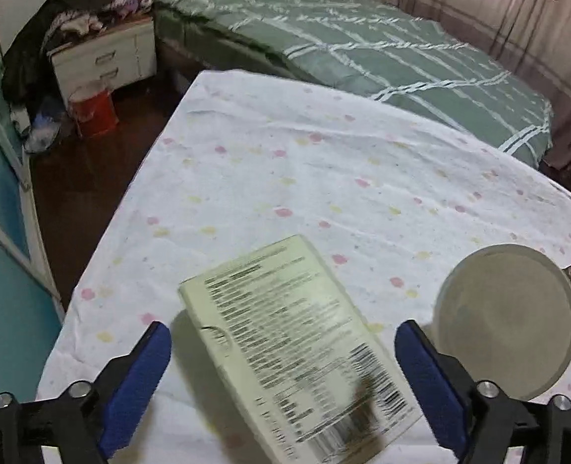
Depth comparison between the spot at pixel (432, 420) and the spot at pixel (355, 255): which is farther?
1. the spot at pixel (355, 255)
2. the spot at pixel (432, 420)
1.

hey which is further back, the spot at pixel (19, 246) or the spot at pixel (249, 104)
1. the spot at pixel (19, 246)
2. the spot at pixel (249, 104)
1.

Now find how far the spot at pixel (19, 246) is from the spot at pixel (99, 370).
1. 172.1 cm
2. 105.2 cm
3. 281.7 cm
2.

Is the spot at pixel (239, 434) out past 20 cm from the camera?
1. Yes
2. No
2.

